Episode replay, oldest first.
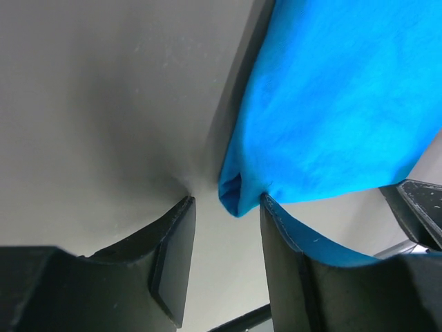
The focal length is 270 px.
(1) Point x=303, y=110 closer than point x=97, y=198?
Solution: no
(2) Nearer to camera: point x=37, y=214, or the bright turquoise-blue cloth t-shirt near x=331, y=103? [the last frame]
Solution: The closer one is point x=37, y=214.
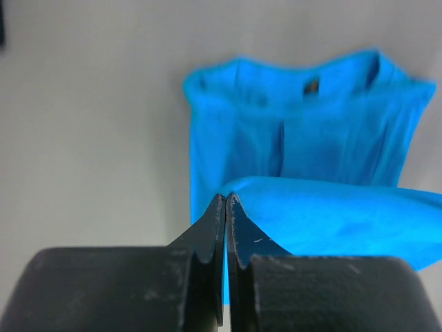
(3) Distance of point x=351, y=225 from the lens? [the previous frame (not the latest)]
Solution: It's about 333 mm away.
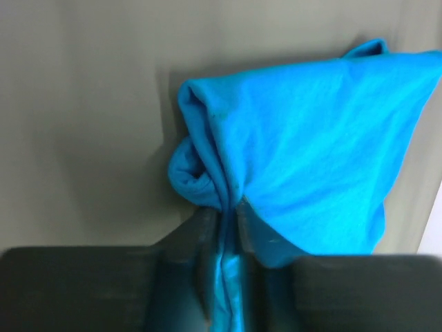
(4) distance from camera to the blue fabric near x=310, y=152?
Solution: Around 169 mm.
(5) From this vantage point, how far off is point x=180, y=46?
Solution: It's about 113 mm away.
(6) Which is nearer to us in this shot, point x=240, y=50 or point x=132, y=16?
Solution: Going with point x=132, y=16.
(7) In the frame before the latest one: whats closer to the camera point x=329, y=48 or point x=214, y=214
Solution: The nearer one is point x=214, y=214.
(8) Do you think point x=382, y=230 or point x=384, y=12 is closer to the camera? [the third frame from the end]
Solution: point x=384, y=12
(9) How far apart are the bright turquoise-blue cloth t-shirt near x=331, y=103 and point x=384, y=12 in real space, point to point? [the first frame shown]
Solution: That's roughly 50 mm.
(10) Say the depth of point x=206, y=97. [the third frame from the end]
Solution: About 122 mm from the camera.
